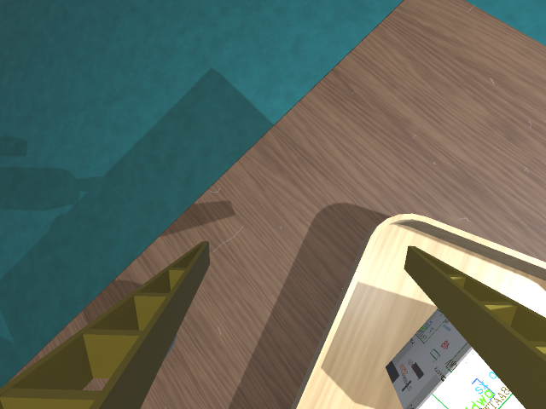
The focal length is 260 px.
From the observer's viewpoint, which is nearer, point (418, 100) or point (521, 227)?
point (521, 227)

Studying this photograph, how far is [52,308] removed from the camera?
111.8 cm

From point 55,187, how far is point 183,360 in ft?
4.531

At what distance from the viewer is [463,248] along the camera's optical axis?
221 mm

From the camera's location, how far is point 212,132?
1078 millimetres

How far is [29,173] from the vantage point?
50.68 inches

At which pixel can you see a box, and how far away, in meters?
[445, 372], 0.154 meters

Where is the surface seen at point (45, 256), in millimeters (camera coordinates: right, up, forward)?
(-1045, -237, 1175)

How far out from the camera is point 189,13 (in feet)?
3.997

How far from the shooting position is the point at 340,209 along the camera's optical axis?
0.833ft

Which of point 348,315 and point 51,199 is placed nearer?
point 348,315

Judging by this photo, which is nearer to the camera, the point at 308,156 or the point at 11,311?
the point at 308,156

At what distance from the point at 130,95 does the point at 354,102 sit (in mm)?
1284

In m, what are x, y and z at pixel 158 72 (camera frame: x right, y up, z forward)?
(-0.540, 0.624, 1.203)

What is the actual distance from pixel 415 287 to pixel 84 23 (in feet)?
6.337

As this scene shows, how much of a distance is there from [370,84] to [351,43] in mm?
911

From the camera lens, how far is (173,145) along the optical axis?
111.3 centimetres

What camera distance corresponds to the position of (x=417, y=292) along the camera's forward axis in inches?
8.82
